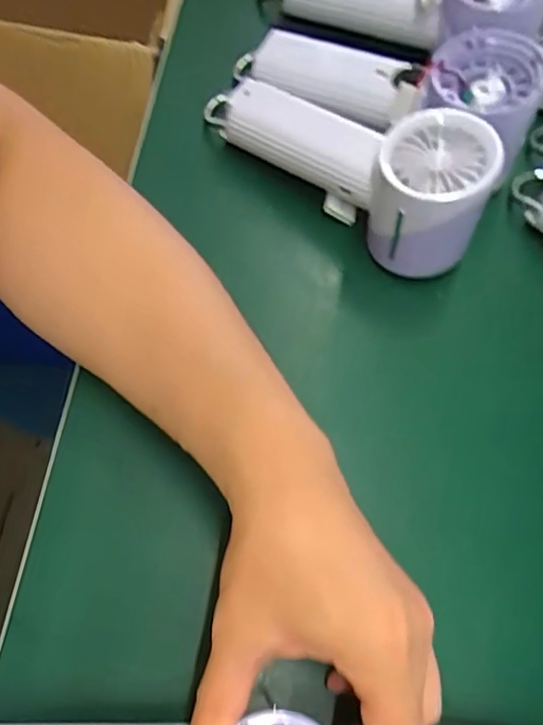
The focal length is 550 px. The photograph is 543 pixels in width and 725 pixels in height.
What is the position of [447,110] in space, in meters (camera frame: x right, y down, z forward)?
(0.093, -0.127, 0.359)

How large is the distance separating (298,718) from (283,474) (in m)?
0.106

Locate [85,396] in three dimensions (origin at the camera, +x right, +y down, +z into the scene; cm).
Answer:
(-11.2, 2.5, 32.2)

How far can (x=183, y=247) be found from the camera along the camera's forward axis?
12.15 inches

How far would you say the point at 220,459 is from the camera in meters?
0.250

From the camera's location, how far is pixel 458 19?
411 mm

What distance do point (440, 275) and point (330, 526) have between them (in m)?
0.205

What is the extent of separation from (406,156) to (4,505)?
374 mm

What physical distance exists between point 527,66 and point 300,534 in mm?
307

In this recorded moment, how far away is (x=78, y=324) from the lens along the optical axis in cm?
29.6

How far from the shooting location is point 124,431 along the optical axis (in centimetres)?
32.4

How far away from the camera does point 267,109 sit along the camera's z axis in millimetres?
408

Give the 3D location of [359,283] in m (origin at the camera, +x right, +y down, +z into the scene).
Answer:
(0.054, -0.042, 0.390)

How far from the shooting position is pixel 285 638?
205 millimetres

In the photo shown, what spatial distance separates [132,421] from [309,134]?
8.25 inches

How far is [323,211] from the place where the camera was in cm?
39.5

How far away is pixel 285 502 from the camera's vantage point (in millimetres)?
227
